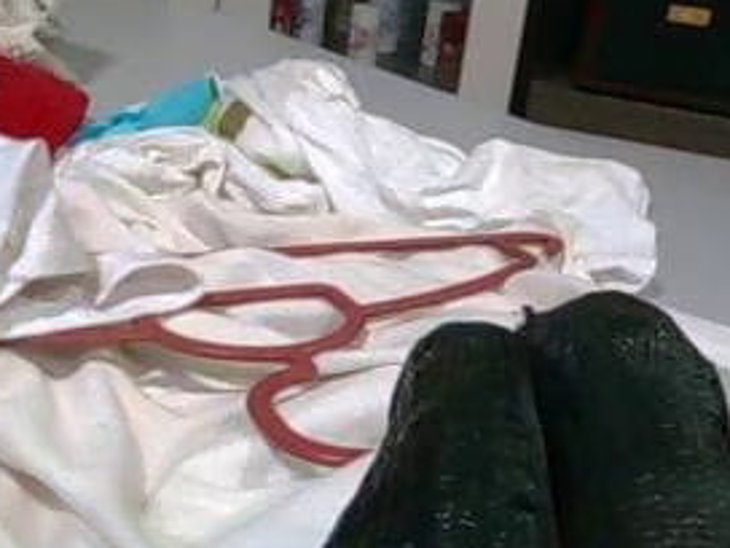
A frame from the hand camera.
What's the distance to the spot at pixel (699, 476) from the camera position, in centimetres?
Maybe 6.9 centimetres.

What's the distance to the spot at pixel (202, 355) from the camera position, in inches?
About 15.0 inches from the camera.

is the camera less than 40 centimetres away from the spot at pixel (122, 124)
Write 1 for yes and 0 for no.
0

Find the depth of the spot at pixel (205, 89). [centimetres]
Approximately 62.7 centimetres.

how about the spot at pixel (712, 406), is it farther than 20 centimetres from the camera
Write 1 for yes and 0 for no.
0

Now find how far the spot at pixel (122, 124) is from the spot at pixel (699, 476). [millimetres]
They're about 594 millimetres apart.

